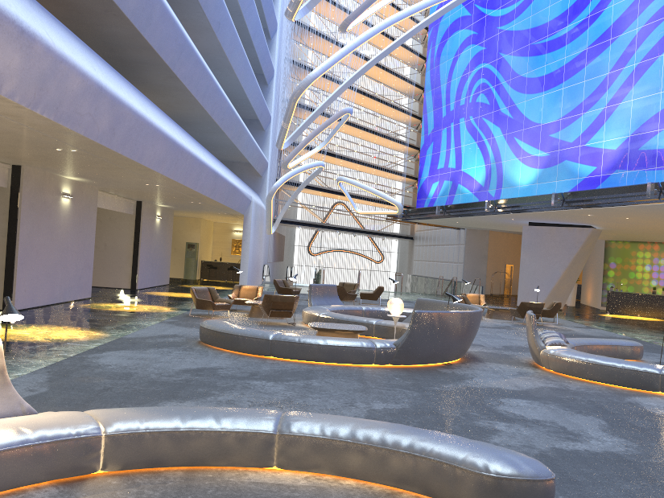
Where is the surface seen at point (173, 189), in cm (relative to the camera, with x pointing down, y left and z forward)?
(-177, 471, 2119)

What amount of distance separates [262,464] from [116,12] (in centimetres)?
1257

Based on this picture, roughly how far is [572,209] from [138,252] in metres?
16.9

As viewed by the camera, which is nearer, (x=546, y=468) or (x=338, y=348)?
(x=546, y=468)

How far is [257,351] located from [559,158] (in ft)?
68.8

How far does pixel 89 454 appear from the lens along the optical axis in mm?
5257

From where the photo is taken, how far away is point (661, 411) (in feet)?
31.6

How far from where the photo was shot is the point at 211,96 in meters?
21.6

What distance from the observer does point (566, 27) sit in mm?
29499

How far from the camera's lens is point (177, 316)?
1809 centimetres

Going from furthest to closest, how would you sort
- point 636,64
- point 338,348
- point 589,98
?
point 589,98 → point 636,64 → point 338,348

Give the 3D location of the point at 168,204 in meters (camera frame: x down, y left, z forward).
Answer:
(-1.80, 6.66, 29.08)

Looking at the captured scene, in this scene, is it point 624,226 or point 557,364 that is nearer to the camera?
point 557,364

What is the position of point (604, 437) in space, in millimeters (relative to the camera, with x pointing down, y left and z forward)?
(2085, -3011, 7870)

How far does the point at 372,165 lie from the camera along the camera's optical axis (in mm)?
55224

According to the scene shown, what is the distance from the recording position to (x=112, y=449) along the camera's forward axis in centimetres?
537

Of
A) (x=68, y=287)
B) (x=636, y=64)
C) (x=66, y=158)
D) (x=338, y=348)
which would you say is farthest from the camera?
(x=636, y=64)

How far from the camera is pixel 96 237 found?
27576 millimetres

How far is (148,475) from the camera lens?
550 cm

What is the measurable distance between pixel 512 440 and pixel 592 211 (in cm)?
2211

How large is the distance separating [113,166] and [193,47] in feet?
13.4

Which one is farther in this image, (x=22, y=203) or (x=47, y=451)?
(x=22, y=203)

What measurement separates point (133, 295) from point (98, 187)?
13.4 ft
